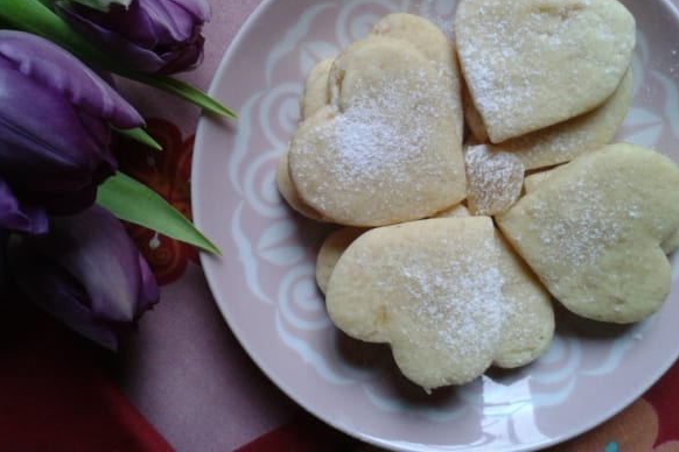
Prompt: Taking depth into account, what's the distance between pixel x=601, y=325 and the shortbread cookie at x=603, y=231?
Response: 4.0cm

Prompt: Say which is more distant from the camera: pixel x=15, y=93 or pixel x=601, y=325.
Response: pixel x=601, y=325

Prompt: If I'm looking through this camera, how far away is the purple tulip at x=137, y=14?
Response: 40.3cm

